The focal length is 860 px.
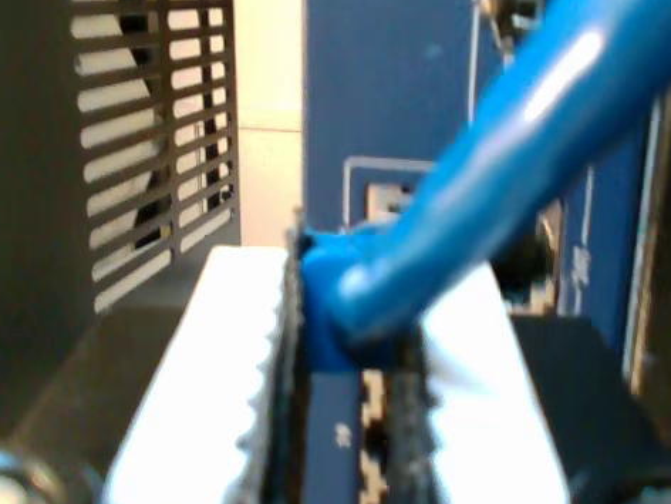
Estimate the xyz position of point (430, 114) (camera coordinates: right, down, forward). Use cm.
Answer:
(1.3, -1.8, 11.6)

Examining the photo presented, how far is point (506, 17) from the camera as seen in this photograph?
11.1 centimetres

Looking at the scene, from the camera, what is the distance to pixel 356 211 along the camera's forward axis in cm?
12.3

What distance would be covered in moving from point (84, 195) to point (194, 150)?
0.110 metres

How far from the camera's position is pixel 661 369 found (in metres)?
0.108

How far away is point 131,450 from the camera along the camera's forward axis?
0.071 metres

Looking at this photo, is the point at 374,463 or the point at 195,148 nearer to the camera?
the point at 374,463

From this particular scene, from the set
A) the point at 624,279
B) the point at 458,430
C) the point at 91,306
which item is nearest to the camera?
the point at 458,430

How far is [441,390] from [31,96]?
283 mm

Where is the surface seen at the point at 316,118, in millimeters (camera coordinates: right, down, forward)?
(-3, -18, 119)

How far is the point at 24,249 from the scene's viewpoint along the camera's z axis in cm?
33.2

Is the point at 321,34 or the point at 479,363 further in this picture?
the point at 321,34

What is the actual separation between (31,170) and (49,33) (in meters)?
0.051

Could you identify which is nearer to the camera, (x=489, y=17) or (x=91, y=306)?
(x=489, y=17)

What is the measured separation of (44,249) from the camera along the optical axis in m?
0.343

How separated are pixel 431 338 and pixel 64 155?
289mm

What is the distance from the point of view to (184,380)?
8.1cm

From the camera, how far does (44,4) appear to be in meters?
0.328

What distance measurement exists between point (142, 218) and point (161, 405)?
347 mm

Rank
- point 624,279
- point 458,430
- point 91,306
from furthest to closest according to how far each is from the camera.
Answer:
point 91,306 > point 624,279 > point 458,430

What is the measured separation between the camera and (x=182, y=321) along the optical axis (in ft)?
0.300

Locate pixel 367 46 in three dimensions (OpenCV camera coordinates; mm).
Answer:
(4, -27, 115)
